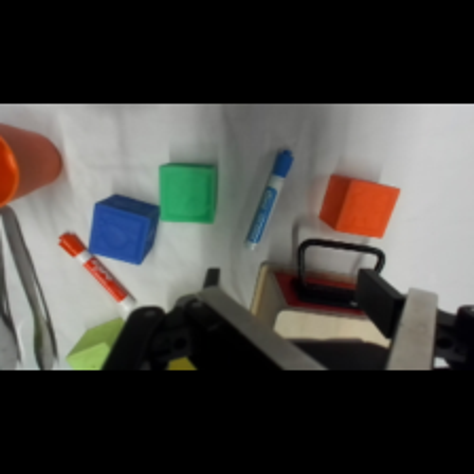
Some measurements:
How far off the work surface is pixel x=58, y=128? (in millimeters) 0 mm
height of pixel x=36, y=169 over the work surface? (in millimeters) 52 mm
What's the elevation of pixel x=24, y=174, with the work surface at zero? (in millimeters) 70 mm
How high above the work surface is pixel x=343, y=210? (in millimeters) 50 mm
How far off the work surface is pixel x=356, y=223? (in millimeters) 51 mm
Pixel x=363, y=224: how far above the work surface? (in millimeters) 51 mm
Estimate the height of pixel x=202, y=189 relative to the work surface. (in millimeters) 49 mm
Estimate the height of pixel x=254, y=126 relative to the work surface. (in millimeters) 0 mm
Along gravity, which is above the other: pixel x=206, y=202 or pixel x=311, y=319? Pixel x=311, y=319
